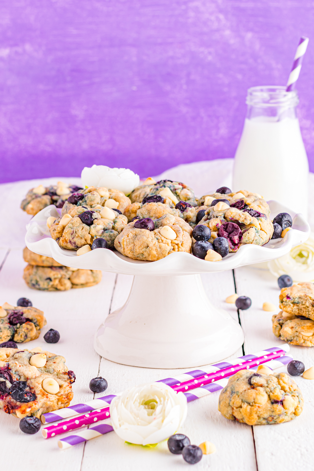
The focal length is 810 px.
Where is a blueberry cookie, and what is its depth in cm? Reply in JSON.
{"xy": [261, 399], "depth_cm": 51.7}
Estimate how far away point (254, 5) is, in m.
0.979
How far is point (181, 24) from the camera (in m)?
0.990
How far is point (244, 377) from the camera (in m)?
0.533
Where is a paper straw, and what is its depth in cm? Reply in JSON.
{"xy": [177, 388], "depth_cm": 55.5}
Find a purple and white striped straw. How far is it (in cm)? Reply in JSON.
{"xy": [297, 63], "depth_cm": 77.5}
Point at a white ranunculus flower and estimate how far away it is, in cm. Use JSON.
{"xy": [147, 413], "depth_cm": 50.7}
